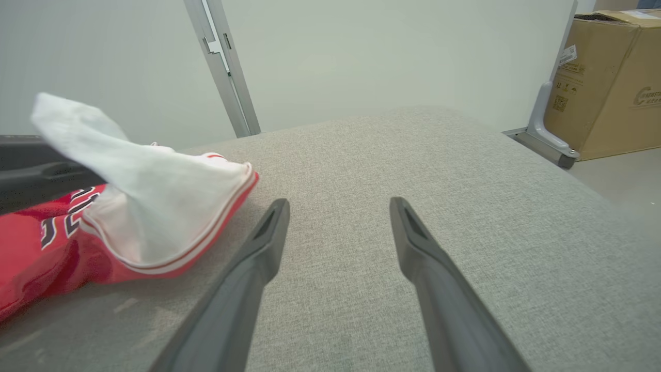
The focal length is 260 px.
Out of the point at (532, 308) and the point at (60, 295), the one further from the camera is the point at (60, 295).
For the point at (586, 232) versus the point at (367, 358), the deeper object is the point at (586, 232).
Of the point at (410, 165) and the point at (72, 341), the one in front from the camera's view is the point at (72, 341).
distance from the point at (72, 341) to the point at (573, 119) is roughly 130.6 cm
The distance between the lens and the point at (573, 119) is 87.3 cm.
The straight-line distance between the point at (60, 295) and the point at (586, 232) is 44.7 cm.
